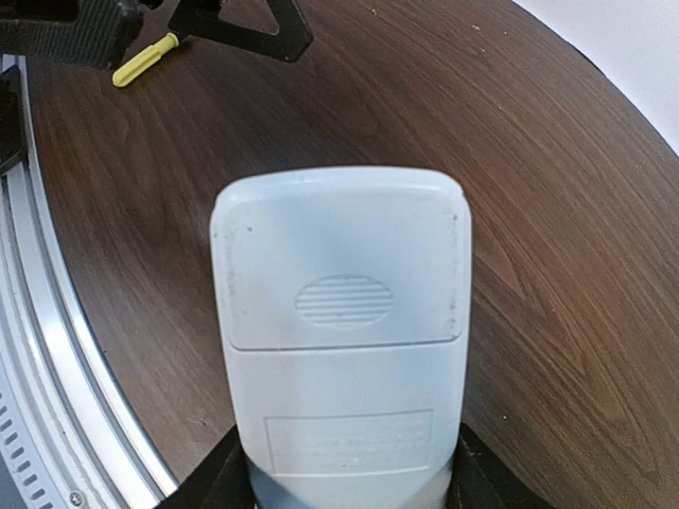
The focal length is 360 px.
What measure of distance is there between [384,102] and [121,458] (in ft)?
1.16

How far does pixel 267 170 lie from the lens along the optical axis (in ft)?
0.88

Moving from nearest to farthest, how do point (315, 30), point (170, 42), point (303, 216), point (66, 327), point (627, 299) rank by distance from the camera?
point (303, 216) < point (66, 327) < point (627, 299) < point (170, 42) < point (315, 30)

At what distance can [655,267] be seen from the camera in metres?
0.28

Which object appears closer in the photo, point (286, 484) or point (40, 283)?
point (286, 484)

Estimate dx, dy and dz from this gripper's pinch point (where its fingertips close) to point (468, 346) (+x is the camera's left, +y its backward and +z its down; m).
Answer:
(-0.083, -0.139, 0.010)

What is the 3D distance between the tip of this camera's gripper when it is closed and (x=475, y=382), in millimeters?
160

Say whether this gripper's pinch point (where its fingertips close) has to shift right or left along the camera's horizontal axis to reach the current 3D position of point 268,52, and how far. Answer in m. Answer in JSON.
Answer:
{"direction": "left", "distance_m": 0.033}

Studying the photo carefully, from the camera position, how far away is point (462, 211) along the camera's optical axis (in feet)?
0.22

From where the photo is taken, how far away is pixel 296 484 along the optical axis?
75 millimetres

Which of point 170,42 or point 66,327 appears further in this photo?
point 170,42

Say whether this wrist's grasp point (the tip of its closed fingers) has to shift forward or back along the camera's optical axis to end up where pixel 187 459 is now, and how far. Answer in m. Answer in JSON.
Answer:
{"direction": "forward", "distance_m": 0.091}

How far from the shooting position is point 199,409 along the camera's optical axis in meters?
0.20

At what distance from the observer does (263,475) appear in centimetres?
7.5

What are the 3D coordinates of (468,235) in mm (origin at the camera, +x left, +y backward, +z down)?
(-25, -70, -3)

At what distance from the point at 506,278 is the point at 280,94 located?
24.7cm

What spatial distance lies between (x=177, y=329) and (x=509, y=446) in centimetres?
23.8

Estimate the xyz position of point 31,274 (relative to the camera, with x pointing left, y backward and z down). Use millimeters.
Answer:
(249, -210, 17)

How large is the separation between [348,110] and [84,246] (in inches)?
9.72

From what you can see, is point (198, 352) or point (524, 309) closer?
point (198, 352)

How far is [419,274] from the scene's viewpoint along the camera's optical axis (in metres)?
0.07

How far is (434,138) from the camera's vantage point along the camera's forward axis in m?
0.30

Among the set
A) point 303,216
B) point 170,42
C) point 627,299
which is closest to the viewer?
point 303,216

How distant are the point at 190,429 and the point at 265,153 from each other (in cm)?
20.8

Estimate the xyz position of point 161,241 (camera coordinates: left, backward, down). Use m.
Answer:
(0.131, -0.235, -0.008)

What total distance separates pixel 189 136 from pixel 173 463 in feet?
0.81

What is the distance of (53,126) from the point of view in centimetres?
26.6
